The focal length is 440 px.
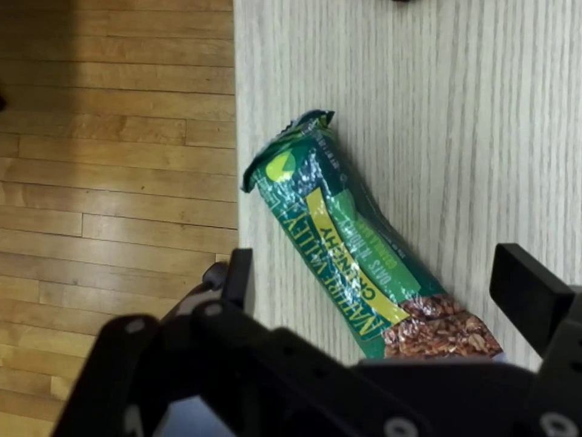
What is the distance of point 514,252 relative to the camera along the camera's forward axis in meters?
0.148

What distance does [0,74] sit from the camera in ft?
3.237

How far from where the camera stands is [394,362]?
3.97 inches

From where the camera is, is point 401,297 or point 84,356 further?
point 84,356

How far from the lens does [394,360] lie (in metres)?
0.101

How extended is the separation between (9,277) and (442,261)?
3.514 ft

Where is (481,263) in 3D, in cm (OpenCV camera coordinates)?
(9.0, 2.1, 21.1)

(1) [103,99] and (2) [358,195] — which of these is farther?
(1) [103,99]

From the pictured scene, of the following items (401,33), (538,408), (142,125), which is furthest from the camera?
(142,125)

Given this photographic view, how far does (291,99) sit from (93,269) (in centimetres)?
88.1

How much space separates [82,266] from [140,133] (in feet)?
1.046

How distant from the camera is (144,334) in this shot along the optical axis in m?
0.105

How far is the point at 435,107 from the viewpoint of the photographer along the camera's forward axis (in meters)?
0.210

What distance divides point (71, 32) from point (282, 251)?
3.123ft

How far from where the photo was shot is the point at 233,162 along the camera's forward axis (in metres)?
0.899

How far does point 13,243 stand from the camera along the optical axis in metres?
0.998

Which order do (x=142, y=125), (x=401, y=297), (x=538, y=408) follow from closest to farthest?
(x=538, y=408) → (x=401, y=297) → (x=142, y=125)

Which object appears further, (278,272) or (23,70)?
(23,70)

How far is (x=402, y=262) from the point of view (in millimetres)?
191

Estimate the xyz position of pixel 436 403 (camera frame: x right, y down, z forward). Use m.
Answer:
(0.028, 0.036, 0.086)

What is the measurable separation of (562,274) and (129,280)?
0.895 metres

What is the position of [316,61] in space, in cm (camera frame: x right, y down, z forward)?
(1.3, -7.7, 21.9)

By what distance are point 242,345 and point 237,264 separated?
4.9 centimetres
